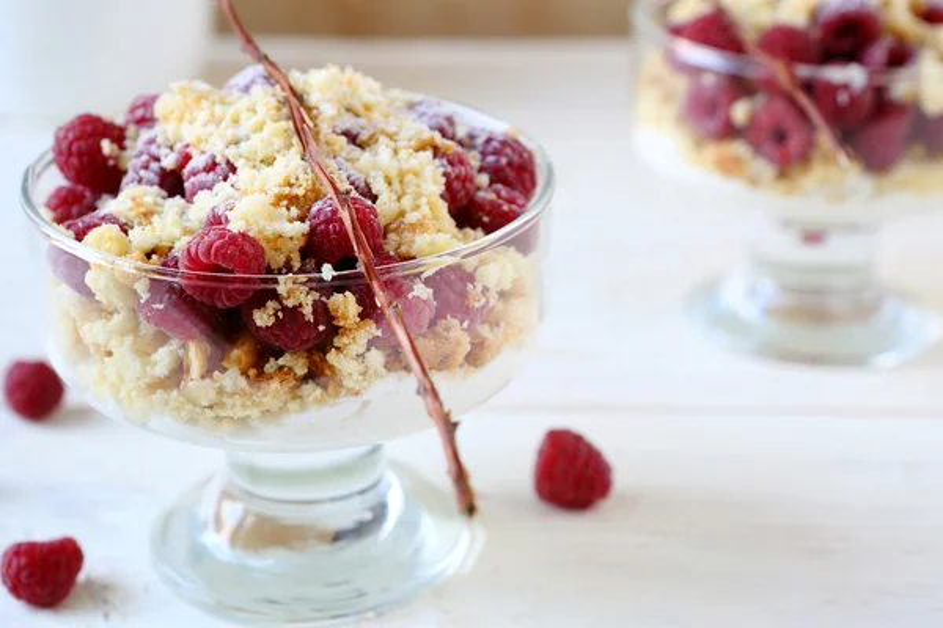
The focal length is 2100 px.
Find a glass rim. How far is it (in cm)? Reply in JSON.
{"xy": [337, 275], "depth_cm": 42.3}
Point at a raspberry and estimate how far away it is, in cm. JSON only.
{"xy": [288, 324], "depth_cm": 42.2}
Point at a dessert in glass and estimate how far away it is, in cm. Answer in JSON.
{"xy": [291, 321], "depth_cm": 42.2}
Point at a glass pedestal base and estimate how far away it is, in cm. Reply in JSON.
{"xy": [310, 539], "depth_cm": 48.9}
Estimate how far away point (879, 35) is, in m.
0.582
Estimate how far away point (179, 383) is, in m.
0.436
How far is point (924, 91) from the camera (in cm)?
56.8
